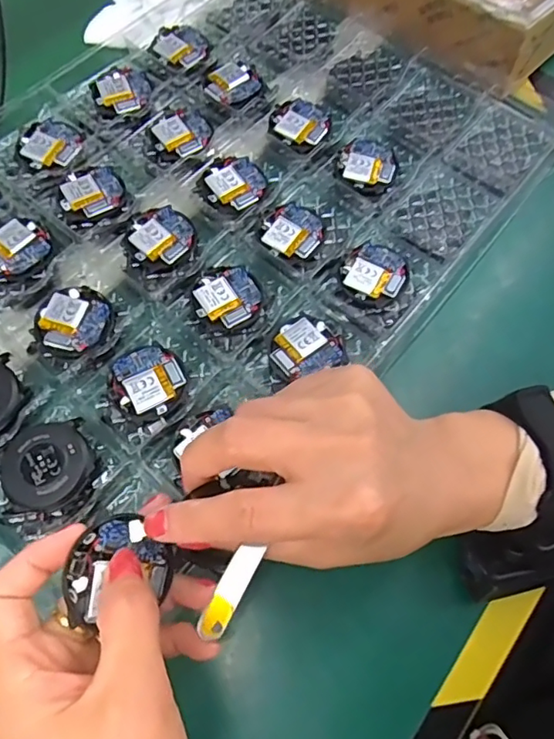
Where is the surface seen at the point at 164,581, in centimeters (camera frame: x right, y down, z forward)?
(-4.5, 8.5, 21.8)

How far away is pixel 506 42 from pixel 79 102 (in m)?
0.299

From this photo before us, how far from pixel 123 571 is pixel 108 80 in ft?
1.122

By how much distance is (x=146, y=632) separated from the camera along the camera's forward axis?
0.596ft

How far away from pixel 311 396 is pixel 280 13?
1.190ft

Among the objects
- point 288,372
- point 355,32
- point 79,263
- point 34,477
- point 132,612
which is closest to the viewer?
point 132,612

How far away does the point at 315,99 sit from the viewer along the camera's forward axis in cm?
39.6

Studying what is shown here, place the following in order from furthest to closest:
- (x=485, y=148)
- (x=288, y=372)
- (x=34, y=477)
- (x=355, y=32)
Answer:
(x=355, y=32) > (x=485, y=148) > (x=288, y=372) > (x=34, y=477)

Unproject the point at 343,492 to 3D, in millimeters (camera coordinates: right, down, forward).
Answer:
(23, 42, 185)

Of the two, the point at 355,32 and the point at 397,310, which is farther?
the point at 355,32

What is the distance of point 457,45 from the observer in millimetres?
401

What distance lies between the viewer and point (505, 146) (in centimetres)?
37.6

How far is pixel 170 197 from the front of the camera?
356 mm

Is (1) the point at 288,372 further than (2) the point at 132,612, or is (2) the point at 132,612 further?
(1) the point at 288,372

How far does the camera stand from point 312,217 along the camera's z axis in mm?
345

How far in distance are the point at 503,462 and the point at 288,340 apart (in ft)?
0.424

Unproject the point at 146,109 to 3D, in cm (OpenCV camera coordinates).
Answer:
(-9.1, -18.3, 38.2)

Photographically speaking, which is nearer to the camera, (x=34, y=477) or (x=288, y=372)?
(x=34, y=477)

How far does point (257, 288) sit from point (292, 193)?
0.080 meters

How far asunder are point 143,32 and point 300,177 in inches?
7.83

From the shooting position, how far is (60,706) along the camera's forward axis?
0.172 metres

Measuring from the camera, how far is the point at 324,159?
0.368m

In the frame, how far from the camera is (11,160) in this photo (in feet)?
1.190
